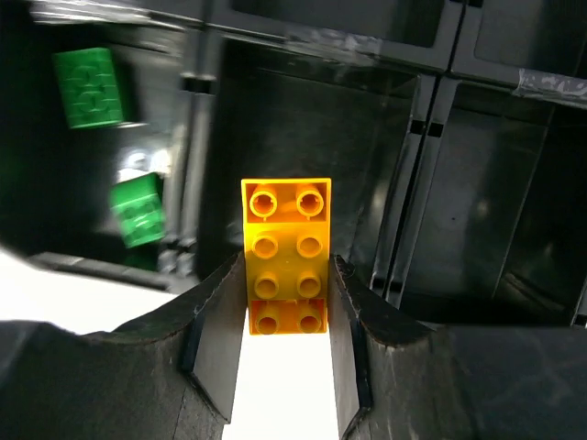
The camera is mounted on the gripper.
(1) To back off from the green lego at 135,199, should the gripper head left or right in the camera's view?
Solution: Right.
(2) Would the green brick at 90,93 mostly fit inside a crop of the image's right half?
Solution: No.
(3) Starting a slow downward pan at the top of the picture, which would a viewer see before the other: the green brick at 90,93 or the green lego at 135,199?
Solution: The green brick.
(4) After turning this image 90 degrees to the left, is the green brick at 90,93 in the top or bottom half?
Solution: Bottom.
